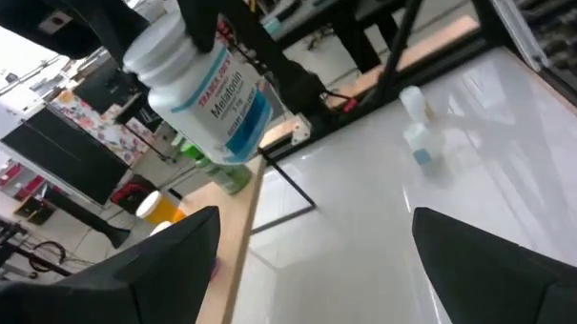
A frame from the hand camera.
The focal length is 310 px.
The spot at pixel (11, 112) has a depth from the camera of 160.0 in.
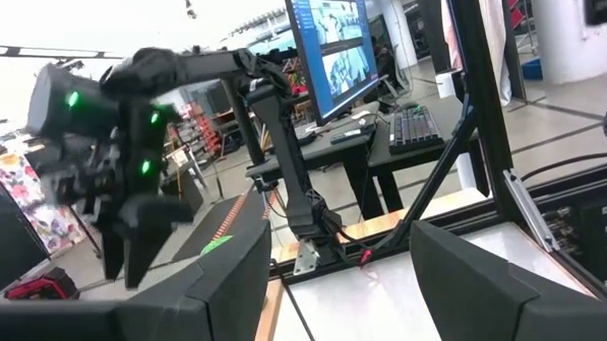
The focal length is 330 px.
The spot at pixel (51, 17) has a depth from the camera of 137.9 in.
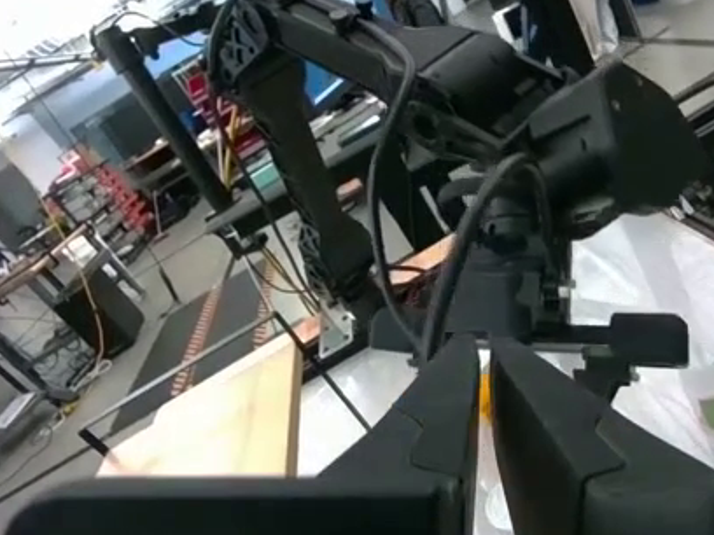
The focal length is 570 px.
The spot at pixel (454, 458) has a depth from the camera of 2.4 in.
